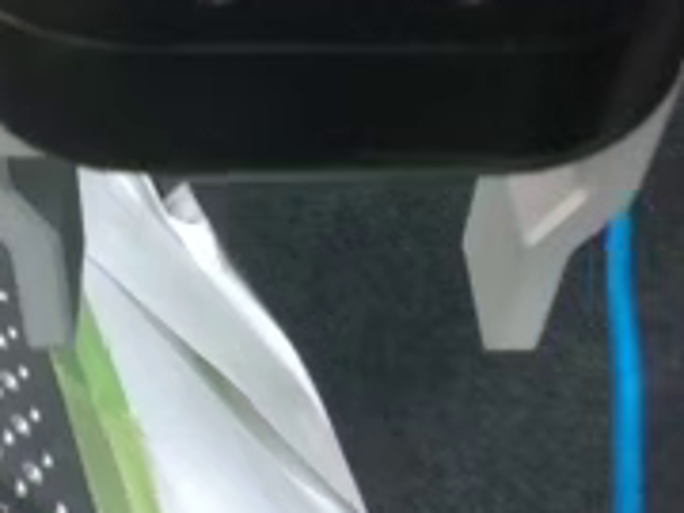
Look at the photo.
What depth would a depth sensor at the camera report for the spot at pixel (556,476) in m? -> 0.739 m.
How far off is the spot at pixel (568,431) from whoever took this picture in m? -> 0.758 m.
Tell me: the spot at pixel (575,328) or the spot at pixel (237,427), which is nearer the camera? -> The spot at pixel (237,427).
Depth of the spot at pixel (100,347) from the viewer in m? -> 0.485 m.
